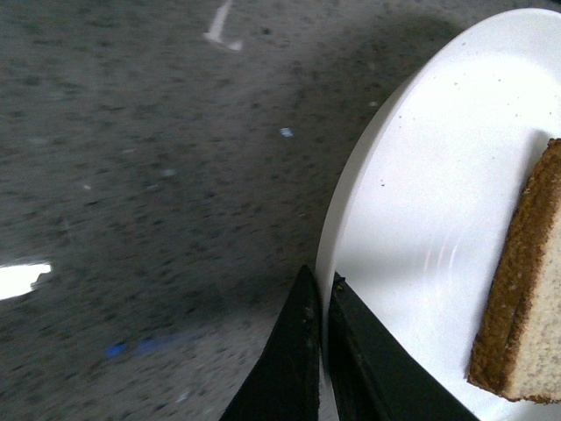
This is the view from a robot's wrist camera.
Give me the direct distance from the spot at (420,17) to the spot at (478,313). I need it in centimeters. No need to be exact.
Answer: 13 cm.
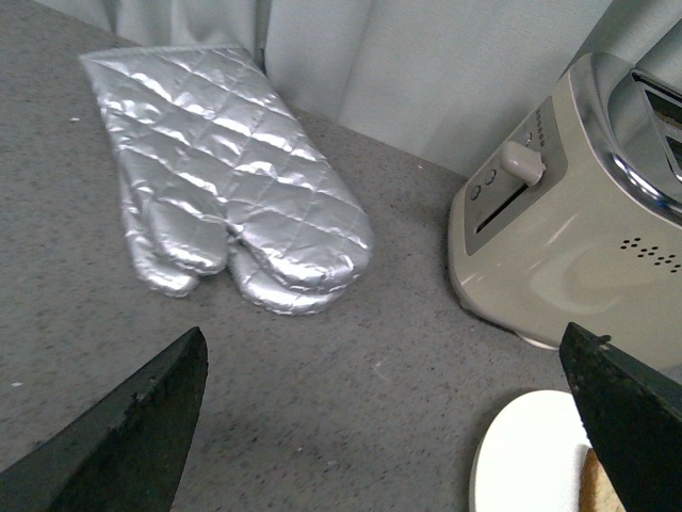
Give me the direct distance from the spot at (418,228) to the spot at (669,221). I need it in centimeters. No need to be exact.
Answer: 21 cm.
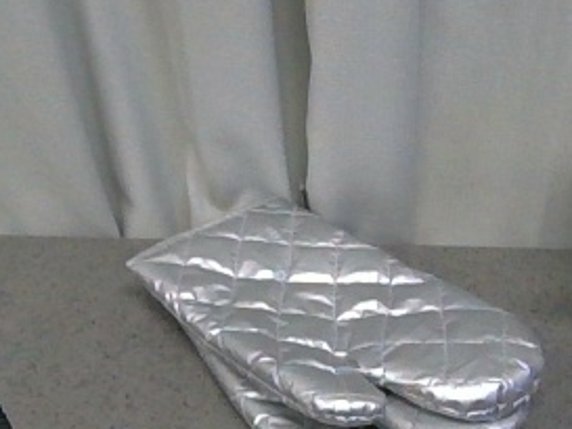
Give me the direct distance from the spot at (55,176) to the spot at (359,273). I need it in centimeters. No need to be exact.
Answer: 25 cm.
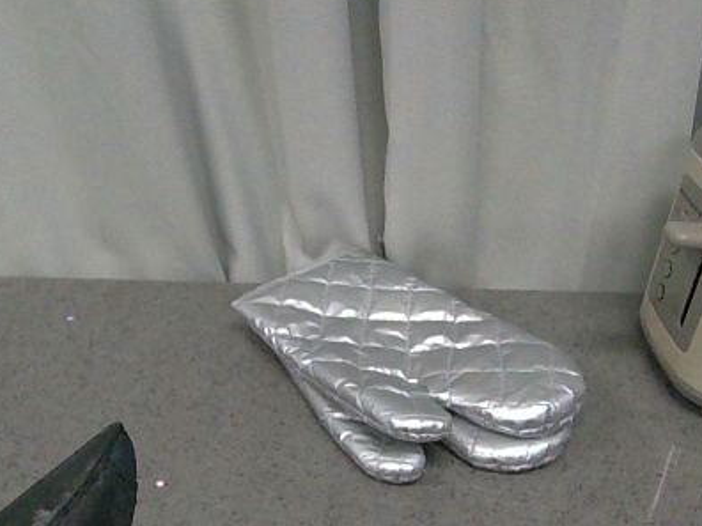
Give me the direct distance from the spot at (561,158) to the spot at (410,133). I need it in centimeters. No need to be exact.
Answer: 14 cm.
